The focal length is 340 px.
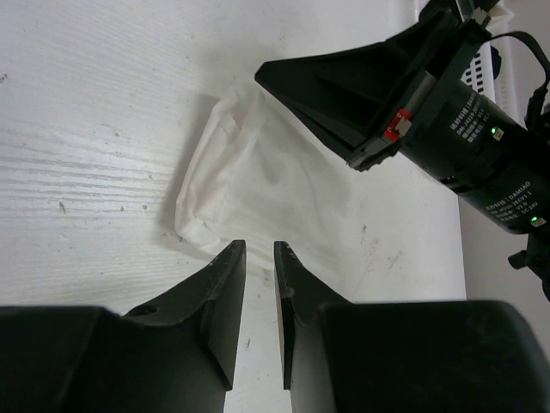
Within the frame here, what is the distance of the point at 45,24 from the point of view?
17.0 cm

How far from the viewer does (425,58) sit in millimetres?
197

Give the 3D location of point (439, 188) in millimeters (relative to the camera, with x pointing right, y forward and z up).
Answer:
(298, 580, 39)

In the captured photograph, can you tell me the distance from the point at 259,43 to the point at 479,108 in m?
0.178

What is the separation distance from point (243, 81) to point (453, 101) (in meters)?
0.152

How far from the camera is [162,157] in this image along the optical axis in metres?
0.210

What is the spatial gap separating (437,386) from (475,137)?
210mm

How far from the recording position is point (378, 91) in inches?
8.09

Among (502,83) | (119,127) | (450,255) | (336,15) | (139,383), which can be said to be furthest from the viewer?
(502,83)

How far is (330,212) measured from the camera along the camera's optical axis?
0.335 meters

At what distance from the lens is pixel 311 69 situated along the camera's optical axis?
20.9 cm

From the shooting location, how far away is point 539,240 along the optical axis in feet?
0.698

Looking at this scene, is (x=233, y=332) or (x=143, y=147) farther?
(x=143, y=147)

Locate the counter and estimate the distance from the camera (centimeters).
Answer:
(87, 129), 18.0 centimeters

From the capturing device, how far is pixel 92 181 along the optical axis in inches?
7.07

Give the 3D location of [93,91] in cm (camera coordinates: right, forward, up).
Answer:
(-9.7, 18.4, 6.6)

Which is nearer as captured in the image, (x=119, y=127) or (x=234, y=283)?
(x=234, y=283)

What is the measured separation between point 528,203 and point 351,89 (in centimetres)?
13.1
